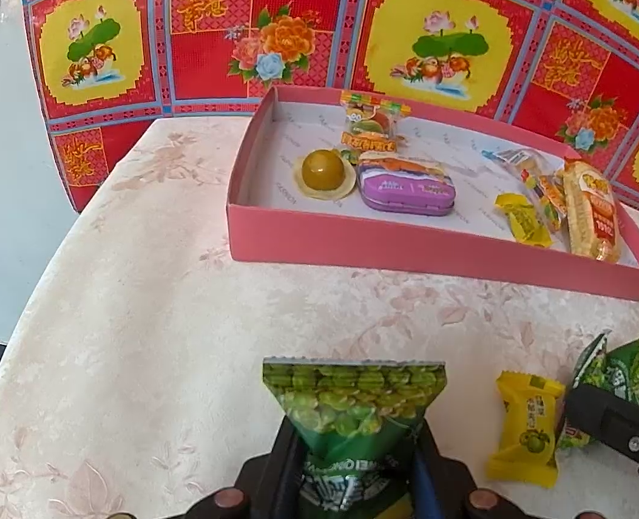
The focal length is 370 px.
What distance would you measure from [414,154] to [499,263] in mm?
122

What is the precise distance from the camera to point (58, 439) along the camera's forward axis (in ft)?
0.35

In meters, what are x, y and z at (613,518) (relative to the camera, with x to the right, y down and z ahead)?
(0.130, 0.108, 0.094)

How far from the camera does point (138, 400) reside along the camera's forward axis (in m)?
0.12

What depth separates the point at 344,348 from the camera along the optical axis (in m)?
0.15

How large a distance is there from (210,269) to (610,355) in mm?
193

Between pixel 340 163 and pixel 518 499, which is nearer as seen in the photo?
pixel 518 499

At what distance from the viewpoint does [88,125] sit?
294 millimetres

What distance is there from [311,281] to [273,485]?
0.11 metres

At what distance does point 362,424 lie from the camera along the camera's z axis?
86mm

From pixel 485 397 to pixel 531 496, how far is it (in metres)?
0.05

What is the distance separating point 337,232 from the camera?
0.17 metres

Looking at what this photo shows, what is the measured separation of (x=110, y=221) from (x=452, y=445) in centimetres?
21.2

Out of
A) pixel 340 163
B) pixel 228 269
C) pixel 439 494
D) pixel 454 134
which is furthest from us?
pixel 454 134

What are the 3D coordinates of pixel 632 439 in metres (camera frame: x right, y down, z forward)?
(0.107, 0.056, 0.081)

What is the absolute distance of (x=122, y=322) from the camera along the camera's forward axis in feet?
0.49

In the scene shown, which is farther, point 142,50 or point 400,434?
point 142,50

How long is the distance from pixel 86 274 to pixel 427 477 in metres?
0.18

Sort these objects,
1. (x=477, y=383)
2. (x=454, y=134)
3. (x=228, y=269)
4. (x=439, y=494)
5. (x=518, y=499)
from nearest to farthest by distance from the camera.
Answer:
1. (x=439, y=494)
2. (x=518, y=499)
3. (x=477, y=383)
4. (x=228, y=269)
5. (x=454, y=134)

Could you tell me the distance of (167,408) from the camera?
124 mm

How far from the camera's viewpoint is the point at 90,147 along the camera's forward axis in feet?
1.02

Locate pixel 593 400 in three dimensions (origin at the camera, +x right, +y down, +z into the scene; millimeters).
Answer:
(100, 47, 100)

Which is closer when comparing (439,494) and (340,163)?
(439,494)
